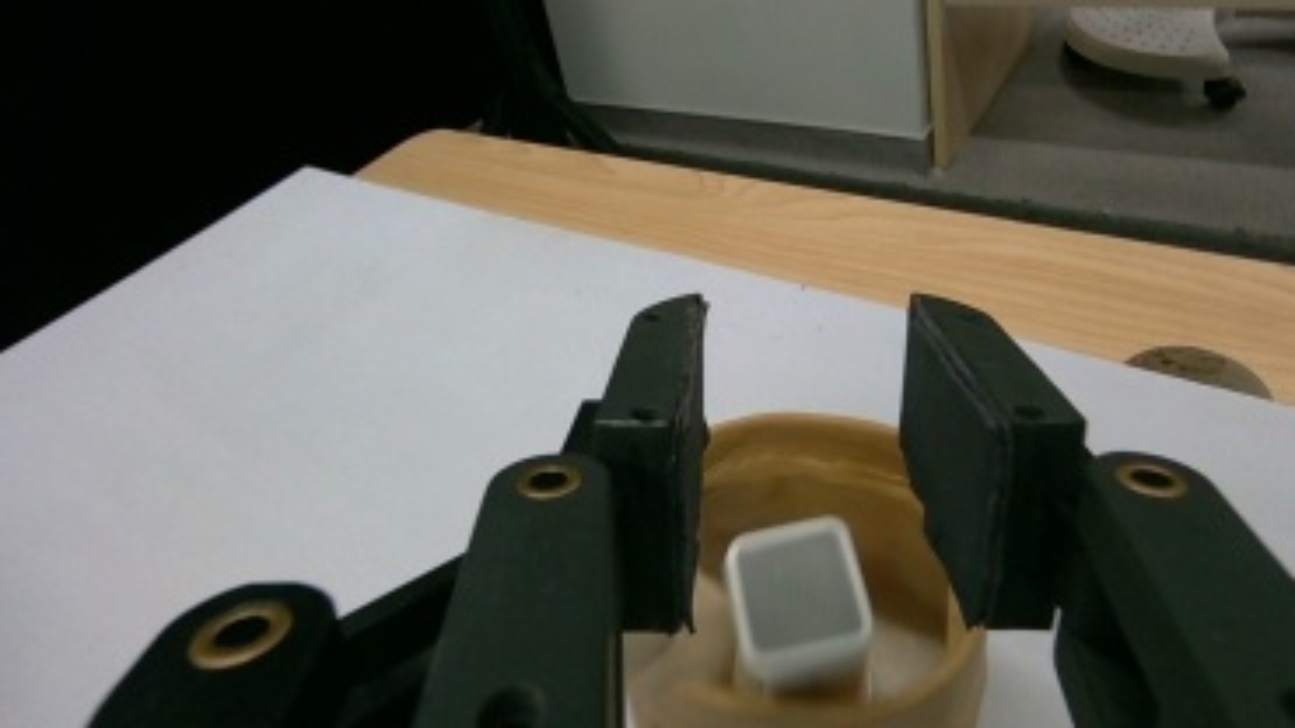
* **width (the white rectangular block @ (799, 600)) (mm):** 17
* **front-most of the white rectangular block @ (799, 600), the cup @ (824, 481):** white rectangular block
